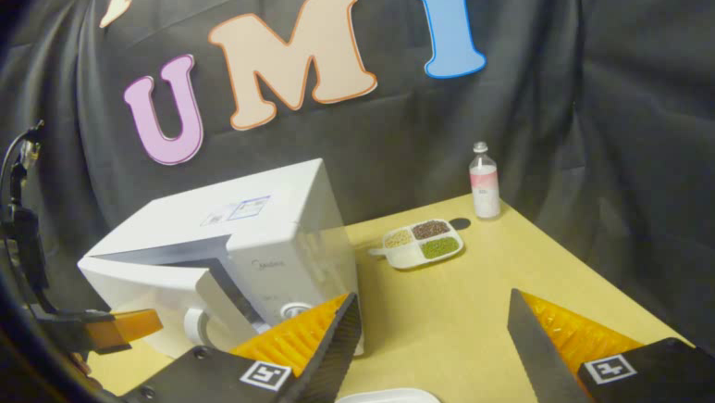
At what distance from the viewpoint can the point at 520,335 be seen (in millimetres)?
112

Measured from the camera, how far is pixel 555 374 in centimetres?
6.8

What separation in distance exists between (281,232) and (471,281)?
338 millimetres

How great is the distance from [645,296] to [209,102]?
1346 millimetres

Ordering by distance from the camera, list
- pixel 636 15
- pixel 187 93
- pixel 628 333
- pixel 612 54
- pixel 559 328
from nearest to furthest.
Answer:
pixel 559 328
pixel 628 333
pixel 636 15
pixel 612 54
pixel 187 93

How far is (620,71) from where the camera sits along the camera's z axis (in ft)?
1.375

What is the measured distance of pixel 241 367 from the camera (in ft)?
0.261

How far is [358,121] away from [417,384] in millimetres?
603

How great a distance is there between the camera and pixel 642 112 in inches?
15.85

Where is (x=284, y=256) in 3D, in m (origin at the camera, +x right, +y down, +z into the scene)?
(-0.073, 0.060, 0.279)

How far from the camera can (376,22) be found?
55.9cm

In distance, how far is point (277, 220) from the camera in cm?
31.2

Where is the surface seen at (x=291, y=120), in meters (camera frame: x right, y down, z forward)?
(-0.163, -0.209, 0.669)

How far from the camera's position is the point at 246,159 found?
71.4 cm

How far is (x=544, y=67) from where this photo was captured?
1.902 ft

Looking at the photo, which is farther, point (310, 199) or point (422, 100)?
point (422, 100)

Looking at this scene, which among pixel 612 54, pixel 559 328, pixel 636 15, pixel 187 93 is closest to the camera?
pixel 559 328

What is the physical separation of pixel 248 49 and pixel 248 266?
0.578m

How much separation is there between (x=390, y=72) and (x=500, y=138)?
1.097 ft

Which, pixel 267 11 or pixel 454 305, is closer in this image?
pixel 454 305

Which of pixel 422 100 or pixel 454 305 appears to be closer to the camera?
pixel 454 305

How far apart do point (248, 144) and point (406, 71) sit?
432mm

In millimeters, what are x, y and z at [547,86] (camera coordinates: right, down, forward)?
(483, -341, 601)
